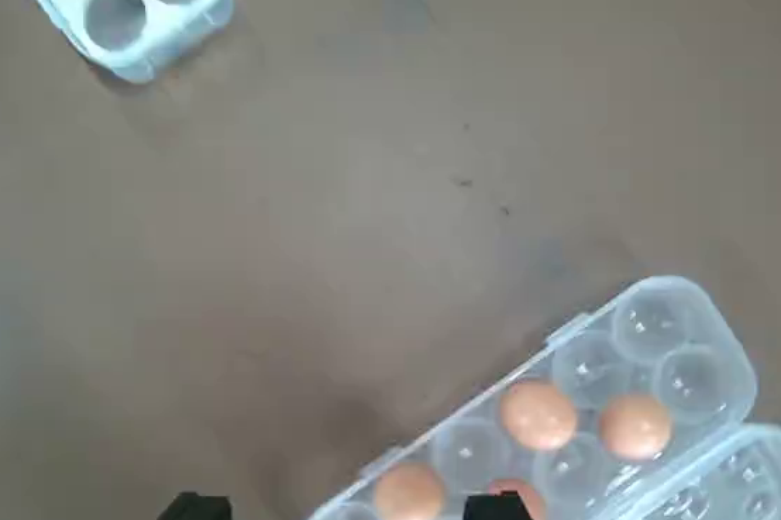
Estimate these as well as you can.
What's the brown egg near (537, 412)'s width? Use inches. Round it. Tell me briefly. Looks like 2 inches.
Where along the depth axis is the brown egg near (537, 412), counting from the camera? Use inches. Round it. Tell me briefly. 13 inches or so.
